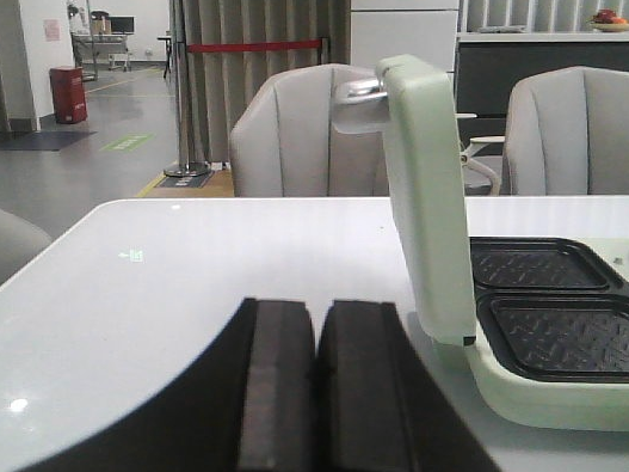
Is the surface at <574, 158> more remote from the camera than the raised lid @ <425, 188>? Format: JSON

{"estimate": true}

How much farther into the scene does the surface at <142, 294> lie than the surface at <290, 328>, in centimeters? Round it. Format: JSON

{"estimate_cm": 51}

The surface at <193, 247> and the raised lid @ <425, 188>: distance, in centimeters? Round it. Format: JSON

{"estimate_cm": 48}

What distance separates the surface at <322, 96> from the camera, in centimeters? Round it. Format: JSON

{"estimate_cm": 147}

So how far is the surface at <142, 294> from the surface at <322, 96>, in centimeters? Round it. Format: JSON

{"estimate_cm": 98}

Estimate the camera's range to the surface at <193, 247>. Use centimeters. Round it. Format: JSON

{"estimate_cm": 74}

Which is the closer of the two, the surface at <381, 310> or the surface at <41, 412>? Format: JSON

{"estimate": "surface at <381, 310>"}

